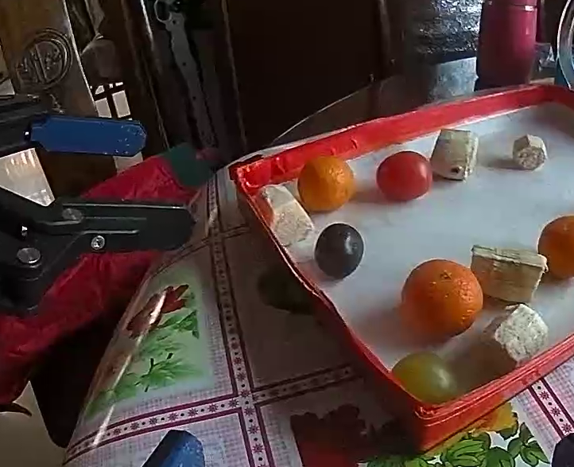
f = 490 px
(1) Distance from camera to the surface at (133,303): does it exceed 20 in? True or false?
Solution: false
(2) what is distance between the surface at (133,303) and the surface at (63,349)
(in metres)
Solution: approximately 0.402 m
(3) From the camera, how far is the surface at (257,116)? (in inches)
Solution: approximately 53.1 in
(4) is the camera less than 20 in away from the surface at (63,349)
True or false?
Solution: false
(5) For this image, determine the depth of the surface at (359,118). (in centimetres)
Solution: approximately 48.6 cm
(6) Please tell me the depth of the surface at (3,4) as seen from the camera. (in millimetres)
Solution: approximately 614 mm
